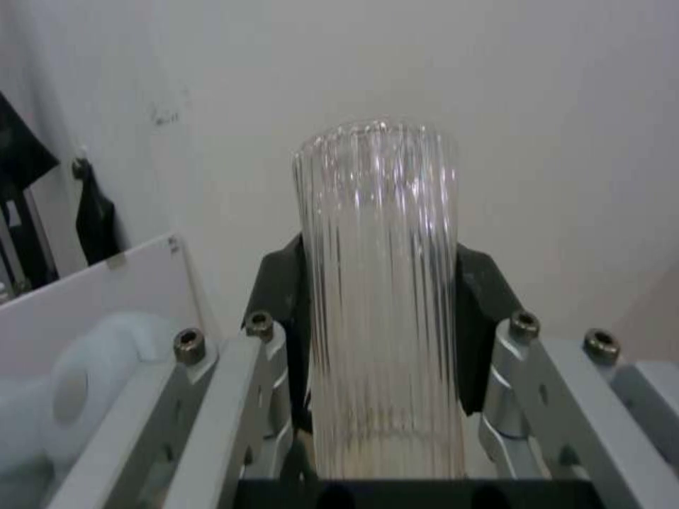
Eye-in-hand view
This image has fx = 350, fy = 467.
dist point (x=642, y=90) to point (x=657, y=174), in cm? Point (x=642, y=90) and point (x=657, y=174) sit about 8 centimeters from each other.
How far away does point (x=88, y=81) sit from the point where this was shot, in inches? Point (x=88, y=81) has a depth from the camera of 45 inches.
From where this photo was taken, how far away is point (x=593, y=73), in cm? From where the picture was taken, point (x=593, y=73) is about 45 centimeters away.
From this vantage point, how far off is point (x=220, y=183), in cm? From the lens, point (x=220, y=183) is about 91 centimeters away.
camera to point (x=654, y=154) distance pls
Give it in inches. Point (x=654, y=154) lies at roughly 17 inches from the camera.
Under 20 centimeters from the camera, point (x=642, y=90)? No.
